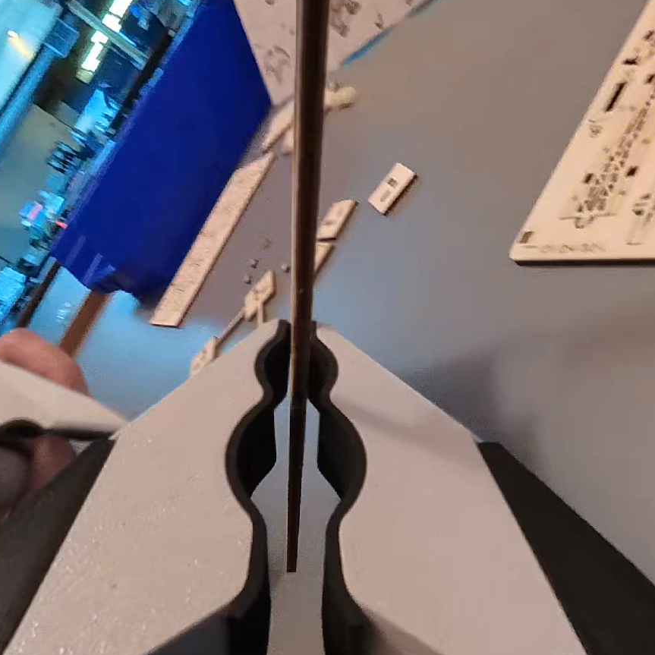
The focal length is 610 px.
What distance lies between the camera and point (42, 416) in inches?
7.60

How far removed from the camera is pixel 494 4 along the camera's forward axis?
0.32 meters

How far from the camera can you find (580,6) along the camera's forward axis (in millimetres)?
252

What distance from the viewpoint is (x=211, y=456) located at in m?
0.09

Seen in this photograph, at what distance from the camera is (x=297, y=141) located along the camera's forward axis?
7.5 cm

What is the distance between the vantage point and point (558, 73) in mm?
237

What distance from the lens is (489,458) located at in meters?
0.09

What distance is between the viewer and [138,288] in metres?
0.65

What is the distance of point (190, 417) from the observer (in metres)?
0.10

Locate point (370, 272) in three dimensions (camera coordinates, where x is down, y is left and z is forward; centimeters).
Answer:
(-2.2, -1.7, 26.9)
